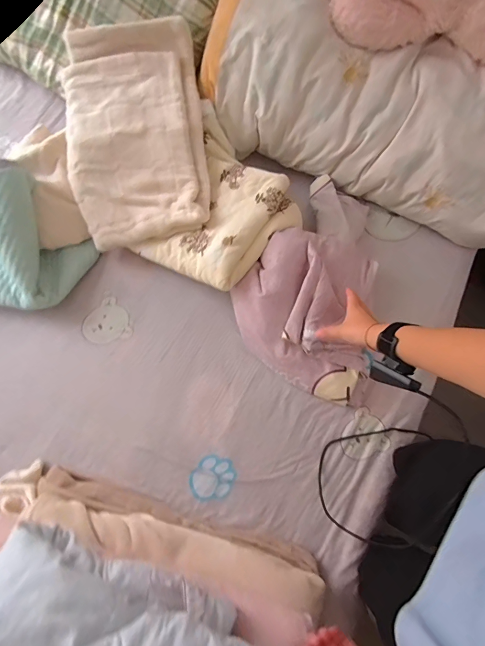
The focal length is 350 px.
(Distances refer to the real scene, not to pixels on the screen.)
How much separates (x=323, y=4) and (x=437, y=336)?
67.5cm

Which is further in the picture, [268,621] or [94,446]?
[94,446]

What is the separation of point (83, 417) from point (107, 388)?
0.244ft

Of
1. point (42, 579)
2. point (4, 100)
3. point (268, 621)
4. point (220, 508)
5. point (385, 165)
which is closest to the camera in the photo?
point (42, 579)

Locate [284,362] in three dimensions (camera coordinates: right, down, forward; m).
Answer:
(0.088, 0.082, 0.736)

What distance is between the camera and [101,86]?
74.1 centimetres

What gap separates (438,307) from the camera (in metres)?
0.76

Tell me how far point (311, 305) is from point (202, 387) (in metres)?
0.29

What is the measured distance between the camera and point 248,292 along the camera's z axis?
72.5 cm

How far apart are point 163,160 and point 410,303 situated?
1.986ft

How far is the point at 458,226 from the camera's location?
79.7 cm

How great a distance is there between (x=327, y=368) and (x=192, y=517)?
0.40 meters

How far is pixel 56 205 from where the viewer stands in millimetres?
764

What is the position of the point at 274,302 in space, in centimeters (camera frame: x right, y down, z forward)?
(6.2, -4.0, 69.2)

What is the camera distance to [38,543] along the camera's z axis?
0.47 metres

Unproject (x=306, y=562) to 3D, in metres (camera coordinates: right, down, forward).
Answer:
(0.120, 0.447, 0.659)

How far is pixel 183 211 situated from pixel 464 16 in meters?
0.62

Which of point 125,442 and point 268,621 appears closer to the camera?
point 268,621

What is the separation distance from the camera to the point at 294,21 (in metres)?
0.66

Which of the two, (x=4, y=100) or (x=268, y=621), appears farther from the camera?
(x=4, y=100)

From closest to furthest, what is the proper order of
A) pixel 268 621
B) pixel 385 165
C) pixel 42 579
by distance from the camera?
pixel 42 579 → pixel 268 621 → pixel 385 165

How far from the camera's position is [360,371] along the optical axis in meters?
0.74

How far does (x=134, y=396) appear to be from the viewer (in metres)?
0.74
